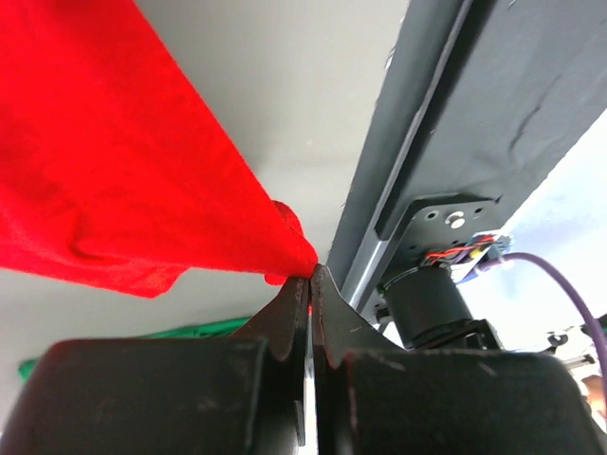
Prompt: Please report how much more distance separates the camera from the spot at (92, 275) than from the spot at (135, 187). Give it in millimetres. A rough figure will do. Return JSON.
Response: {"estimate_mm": 36}

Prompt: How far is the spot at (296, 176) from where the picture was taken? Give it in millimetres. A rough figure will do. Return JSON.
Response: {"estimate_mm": 215}

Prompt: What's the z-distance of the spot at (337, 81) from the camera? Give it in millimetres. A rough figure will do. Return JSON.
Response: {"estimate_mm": 173}

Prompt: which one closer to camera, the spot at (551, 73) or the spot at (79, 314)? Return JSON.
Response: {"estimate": "spot at (551, 73)"}

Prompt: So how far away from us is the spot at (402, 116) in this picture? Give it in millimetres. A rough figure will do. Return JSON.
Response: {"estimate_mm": 205}

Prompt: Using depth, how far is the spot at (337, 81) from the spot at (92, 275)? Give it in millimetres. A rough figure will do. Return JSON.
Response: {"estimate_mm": 164}

